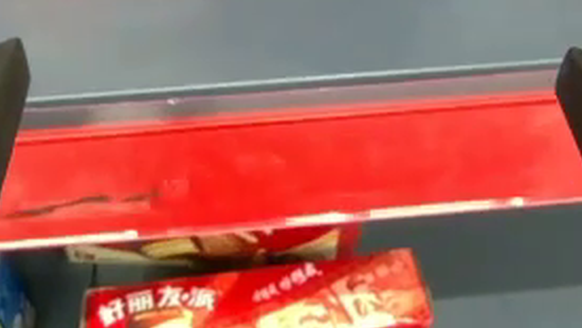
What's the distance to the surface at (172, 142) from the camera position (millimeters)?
212 millimeters
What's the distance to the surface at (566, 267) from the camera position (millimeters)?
640 millimeters
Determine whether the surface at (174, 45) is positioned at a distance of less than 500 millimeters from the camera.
yes
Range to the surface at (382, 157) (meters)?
0.222 meters
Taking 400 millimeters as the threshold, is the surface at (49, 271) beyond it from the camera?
yes
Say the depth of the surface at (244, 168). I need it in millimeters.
219 millimeters
